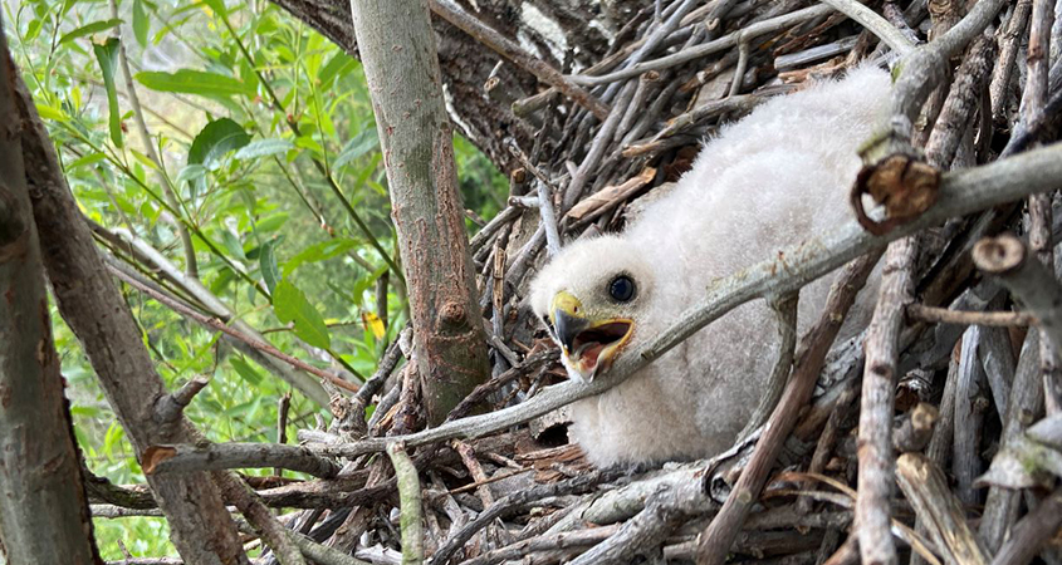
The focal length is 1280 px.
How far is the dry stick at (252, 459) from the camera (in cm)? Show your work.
Edge pixels: (141, 458), (334, 462)
Real span ≈ 6.7 cm
Span in the image = √((334 − 141)² + (462 − 458)²) = 193 px
Distance from the camera = focal length × real span / span in the image = 1280 × 6.7 / 193 = 44.4 cm
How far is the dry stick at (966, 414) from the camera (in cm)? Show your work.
Edge pixels: (971, 326), (965, 503)
Real span ≈ 6.3 cm
Span in the image = √((971 − 965)² + (503 − 326)²) = 177 px
Distance from the camera = focal length × real span / span in the image = 1280 × 6.3 / 177 = 45.6 cm
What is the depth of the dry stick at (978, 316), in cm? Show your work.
Edge pixels: (906, 312), (1035, 322)
Real span ≈ 4.1 cm
Span in the image = √((1035 − 906)² + (322 − 312)²) = 129 px
Distance from the camera = focal length × real span / span in the image = 1280 × 4.1 / 129 = 40.7 cm
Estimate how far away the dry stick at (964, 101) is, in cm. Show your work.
Edge pixels: (991, 35), (936, 165)
Real span ≈ 5.6 cm
Span in the image = √((991 − 936)² + (165 − 35)²) = 141 px
Distance from the camera = focal length × real span / span in the image = 1280 × 5.6 / 141 = 50.8 cm
